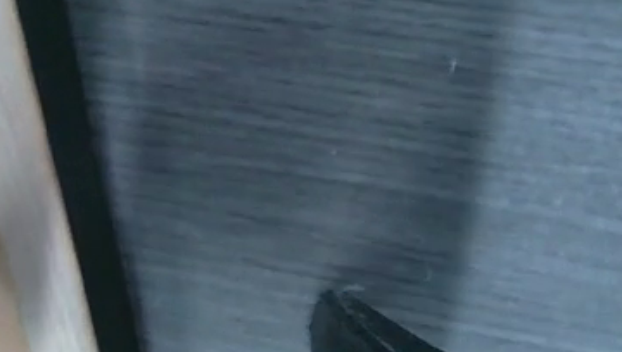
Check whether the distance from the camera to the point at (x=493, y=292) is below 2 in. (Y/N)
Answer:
N
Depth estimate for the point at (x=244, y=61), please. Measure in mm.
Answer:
It's about 135 mm away.
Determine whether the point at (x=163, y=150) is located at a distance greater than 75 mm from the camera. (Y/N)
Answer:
Y
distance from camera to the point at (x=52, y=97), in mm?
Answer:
Around 132 mm.
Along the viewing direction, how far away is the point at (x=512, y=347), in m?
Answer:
Roughly 0.154 m from the viewpoint.
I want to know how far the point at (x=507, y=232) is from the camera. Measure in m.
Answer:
Maybe 0.144 m.
